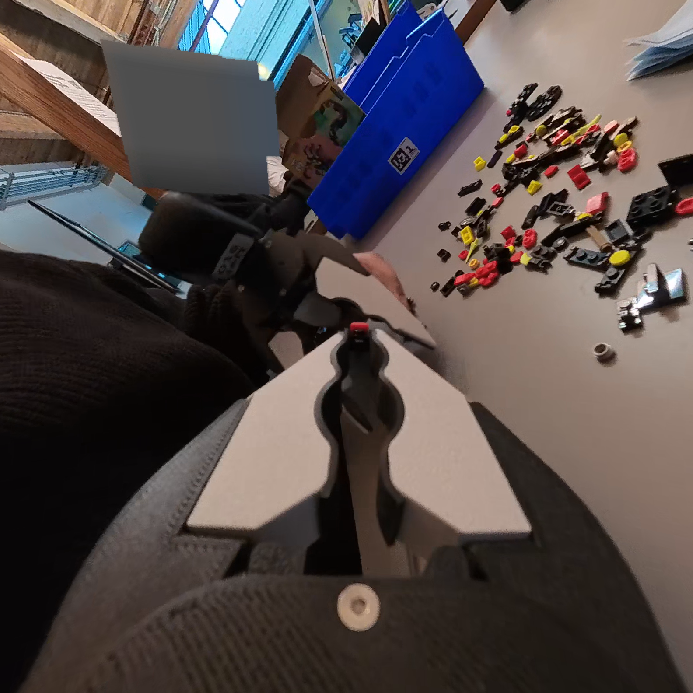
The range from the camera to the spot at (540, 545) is 58 mm.
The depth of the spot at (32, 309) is 264 mm.
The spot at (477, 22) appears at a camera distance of 721 mm.
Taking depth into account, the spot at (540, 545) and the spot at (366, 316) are 184 mm apart.
